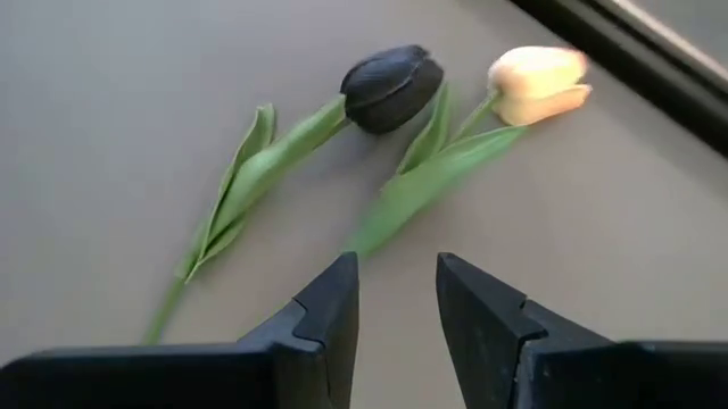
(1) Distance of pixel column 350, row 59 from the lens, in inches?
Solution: 7.5 inches from the camera.
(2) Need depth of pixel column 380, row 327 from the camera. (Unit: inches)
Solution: The depth is 6.8 inches.
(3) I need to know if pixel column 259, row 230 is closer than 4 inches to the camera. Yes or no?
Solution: no
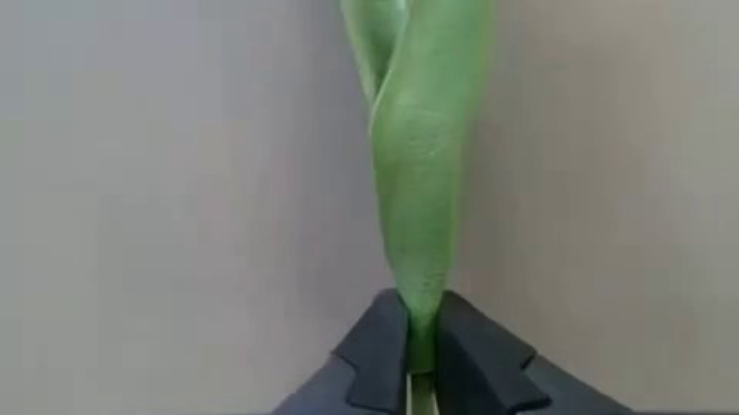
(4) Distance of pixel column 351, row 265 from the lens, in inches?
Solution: 4.7 inches from the camera.
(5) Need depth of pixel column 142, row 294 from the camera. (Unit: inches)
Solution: The depth is 5.1 inches.
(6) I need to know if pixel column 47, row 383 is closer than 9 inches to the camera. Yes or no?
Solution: yes
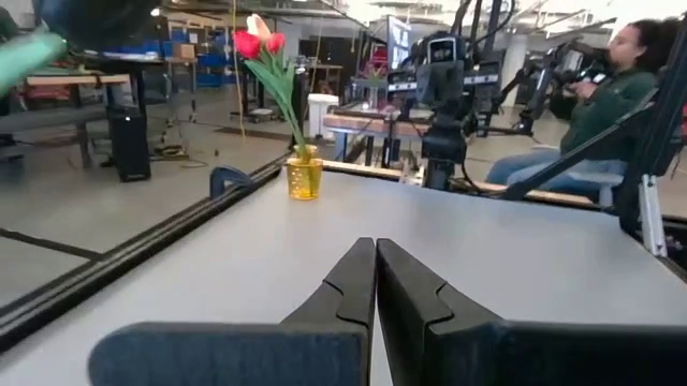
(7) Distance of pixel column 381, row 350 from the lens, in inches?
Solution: 13.4 inches from the camera.
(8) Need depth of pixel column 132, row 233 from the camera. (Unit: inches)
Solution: The depth is 89.3 inches.
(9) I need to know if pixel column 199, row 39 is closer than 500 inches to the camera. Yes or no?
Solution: yes
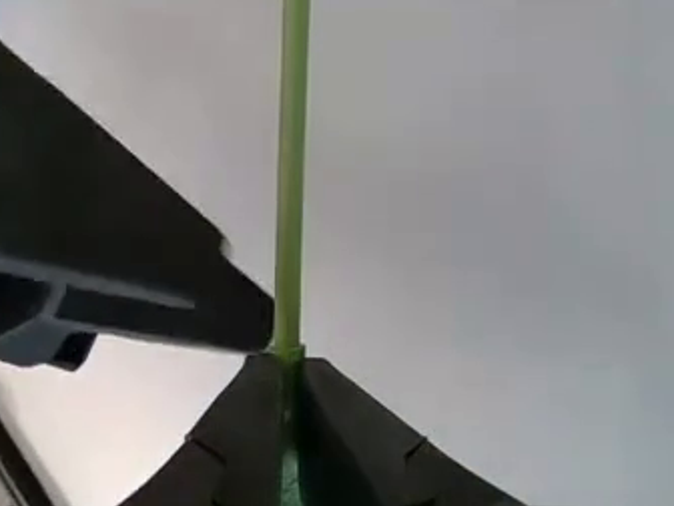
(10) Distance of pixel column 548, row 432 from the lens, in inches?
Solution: 9.2 inches from the camera.
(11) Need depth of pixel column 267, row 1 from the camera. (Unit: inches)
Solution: The depth is 10.4 inches.
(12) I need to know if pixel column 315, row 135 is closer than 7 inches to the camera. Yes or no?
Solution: no
